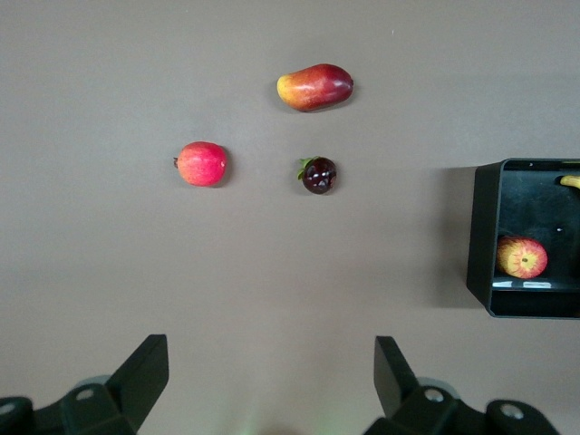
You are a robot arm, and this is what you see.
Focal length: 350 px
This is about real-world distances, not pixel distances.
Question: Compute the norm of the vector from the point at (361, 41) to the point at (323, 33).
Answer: ~63 millimetres.

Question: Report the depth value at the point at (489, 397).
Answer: ~659 millimetres.

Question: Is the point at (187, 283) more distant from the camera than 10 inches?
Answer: Yes.

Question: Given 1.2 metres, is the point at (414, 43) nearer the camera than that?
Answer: Yes.

